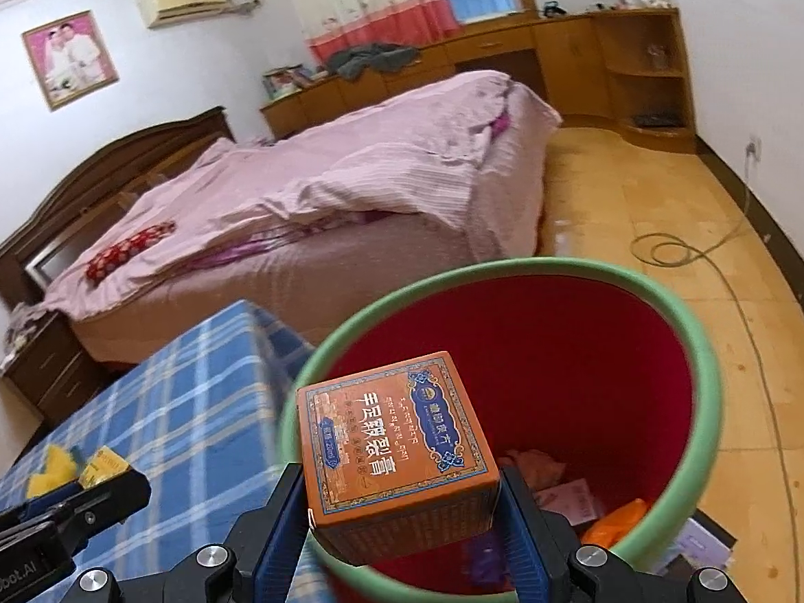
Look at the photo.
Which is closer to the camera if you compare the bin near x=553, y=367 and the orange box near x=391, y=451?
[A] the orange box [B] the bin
[A]

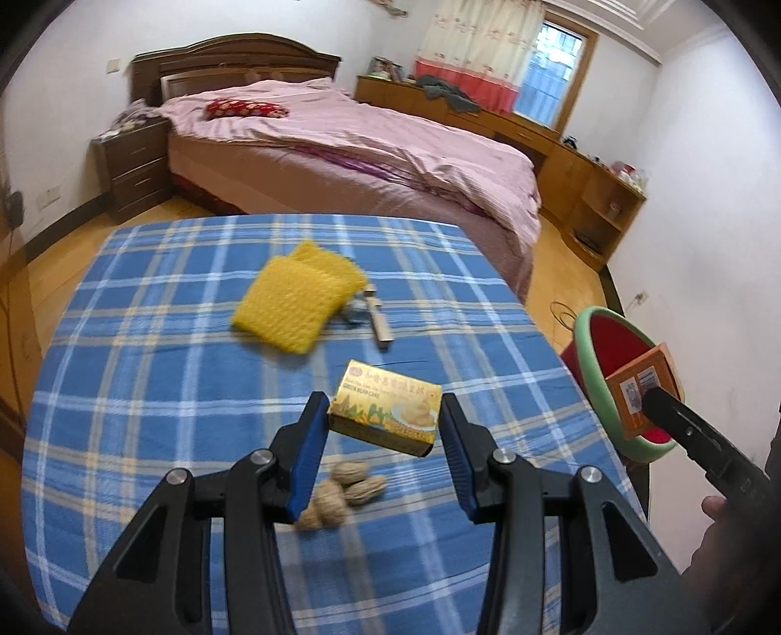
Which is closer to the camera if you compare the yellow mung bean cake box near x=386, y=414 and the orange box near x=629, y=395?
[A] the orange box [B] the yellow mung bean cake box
[B]

